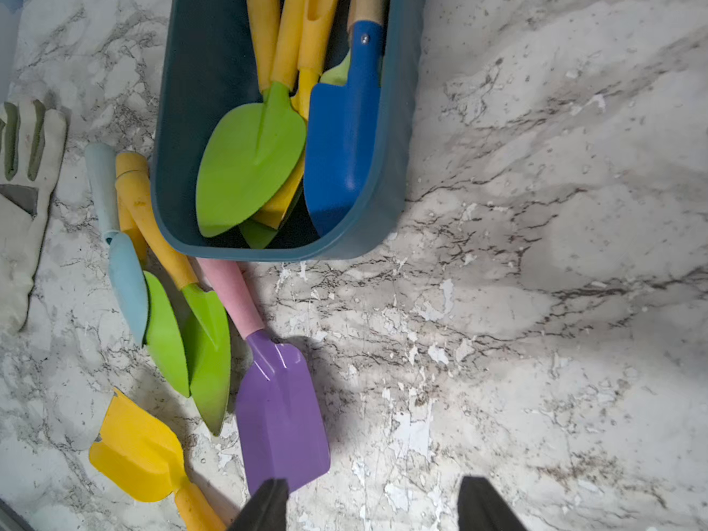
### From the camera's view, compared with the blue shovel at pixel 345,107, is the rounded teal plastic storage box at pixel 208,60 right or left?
Left.

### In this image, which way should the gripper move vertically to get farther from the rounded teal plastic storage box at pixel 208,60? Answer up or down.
Down.

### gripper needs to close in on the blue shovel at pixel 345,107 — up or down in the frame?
Up.

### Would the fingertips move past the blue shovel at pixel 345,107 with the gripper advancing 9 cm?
Nope.

